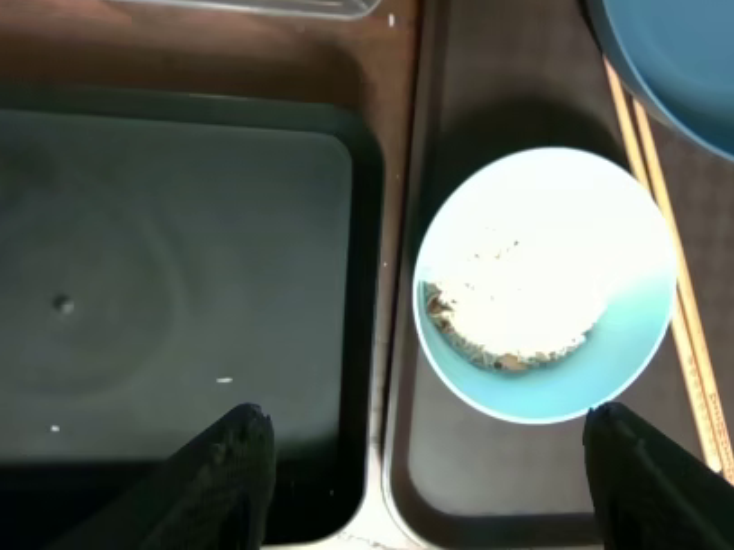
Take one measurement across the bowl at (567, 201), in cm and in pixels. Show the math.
Physical size ≈ 12.0 cm
Edge pixels: (445, 384), (642, 188)
Size in the image = sqrt((642 - 445)^2 + (384 - 188)^2) = 278 px
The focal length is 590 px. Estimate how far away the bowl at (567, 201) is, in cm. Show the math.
Depth = focal length * physical size / size in the image = 590 * 12.0 / 278 = 25.5 cm
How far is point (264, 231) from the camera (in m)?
0.270
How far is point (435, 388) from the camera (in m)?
0.295
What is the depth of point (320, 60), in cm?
26.8
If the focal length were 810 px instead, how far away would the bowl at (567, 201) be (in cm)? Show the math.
Depth = focal length * physical size / size in the image = 810 * 12.0 / 278 = 35.0 cm
